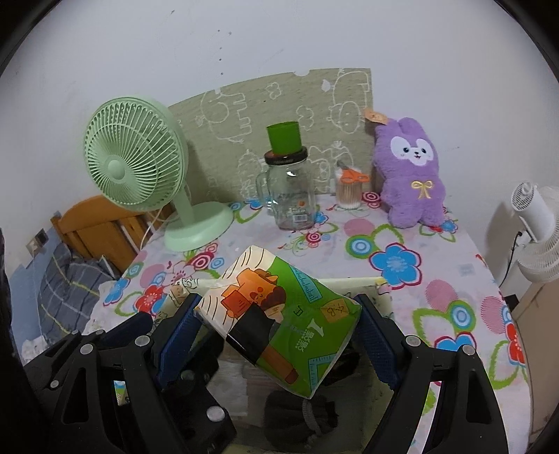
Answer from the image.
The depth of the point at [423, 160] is 298 mm.
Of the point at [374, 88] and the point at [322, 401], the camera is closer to the point at [322, 401].
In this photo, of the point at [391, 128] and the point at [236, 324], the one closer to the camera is the point at [236, 324].
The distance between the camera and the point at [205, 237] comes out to 415 mm.
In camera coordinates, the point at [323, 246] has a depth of 344 mm.
